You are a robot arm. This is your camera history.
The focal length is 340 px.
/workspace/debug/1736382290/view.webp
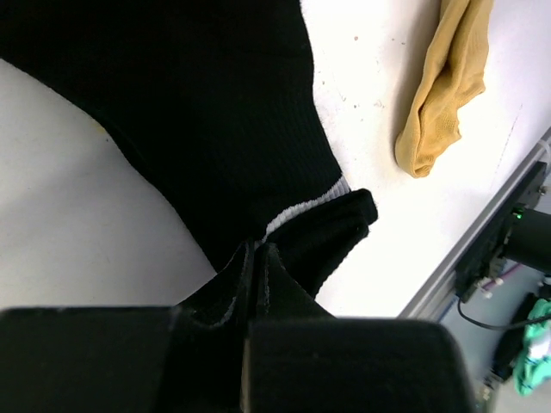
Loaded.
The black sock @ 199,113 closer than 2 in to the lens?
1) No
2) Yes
1
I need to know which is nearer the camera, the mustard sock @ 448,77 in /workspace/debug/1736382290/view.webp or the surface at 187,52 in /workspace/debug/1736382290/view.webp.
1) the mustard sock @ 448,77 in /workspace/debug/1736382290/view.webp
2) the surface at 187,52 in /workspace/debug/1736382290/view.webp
2
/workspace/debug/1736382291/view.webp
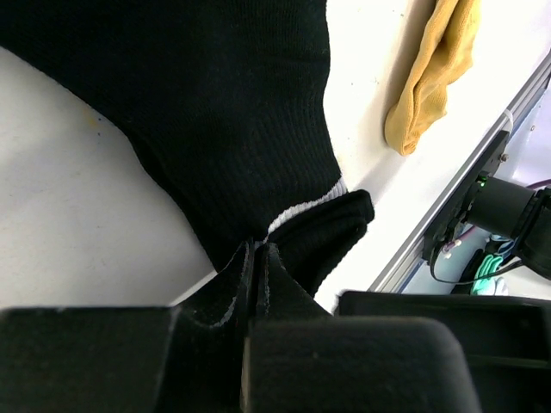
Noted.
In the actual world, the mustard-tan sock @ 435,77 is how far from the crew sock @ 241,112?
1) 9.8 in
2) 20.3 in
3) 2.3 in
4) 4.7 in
4
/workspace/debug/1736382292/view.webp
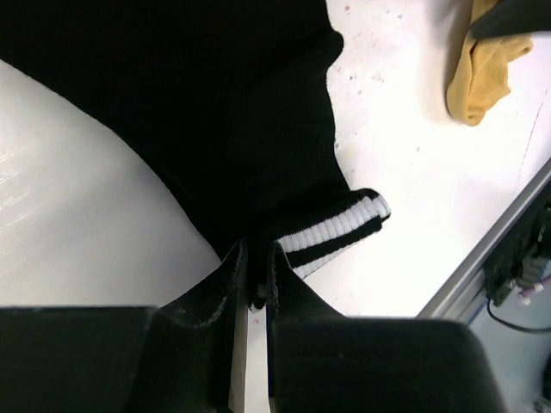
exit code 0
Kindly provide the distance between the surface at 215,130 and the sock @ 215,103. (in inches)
0.4 in
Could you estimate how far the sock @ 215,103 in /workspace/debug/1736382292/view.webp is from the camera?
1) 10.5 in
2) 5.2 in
2
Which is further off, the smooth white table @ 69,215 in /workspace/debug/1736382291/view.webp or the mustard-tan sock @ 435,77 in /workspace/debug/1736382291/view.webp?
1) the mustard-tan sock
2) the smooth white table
1
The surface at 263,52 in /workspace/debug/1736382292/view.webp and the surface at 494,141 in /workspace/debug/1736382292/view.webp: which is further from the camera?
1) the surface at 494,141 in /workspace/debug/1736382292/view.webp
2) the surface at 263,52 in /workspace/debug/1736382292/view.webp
1
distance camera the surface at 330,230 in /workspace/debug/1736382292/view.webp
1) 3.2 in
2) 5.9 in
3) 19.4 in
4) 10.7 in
2
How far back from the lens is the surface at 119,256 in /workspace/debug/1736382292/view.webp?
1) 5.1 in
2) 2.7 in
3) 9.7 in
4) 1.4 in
1
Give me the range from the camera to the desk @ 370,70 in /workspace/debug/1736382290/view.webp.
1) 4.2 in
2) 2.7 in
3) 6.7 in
3
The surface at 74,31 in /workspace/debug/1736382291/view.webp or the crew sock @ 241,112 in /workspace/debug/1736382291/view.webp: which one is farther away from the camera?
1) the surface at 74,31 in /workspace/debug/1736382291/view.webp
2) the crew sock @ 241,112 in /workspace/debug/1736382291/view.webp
2
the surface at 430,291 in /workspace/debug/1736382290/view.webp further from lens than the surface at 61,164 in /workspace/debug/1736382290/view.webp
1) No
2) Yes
2
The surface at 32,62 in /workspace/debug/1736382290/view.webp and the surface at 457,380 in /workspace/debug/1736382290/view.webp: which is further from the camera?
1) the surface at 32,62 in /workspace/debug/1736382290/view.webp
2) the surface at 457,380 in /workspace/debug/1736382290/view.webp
1
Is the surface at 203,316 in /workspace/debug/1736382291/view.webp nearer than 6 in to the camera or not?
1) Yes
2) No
1
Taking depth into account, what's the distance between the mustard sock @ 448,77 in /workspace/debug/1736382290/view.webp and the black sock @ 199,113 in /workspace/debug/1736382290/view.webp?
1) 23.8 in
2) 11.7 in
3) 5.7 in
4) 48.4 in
3
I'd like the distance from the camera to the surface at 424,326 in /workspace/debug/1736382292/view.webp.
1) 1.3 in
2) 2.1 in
1
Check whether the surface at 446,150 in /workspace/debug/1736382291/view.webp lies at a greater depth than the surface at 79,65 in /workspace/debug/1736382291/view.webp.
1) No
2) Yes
2
